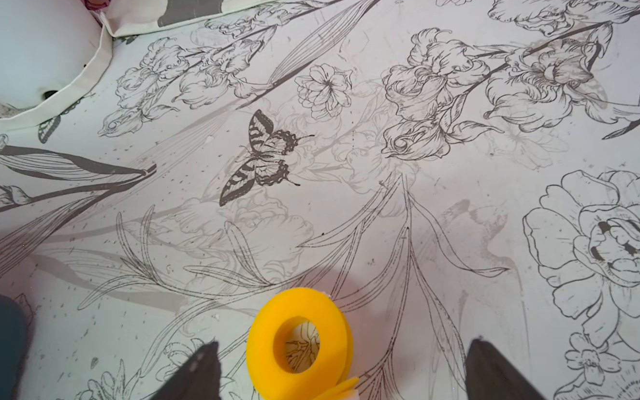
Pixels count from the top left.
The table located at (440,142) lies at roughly 25 cm from the camera.
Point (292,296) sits 20 cm from the camera.
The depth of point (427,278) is 21 cm.
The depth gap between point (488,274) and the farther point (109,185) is 10 cm.
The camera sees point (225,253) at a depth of 25 cm.
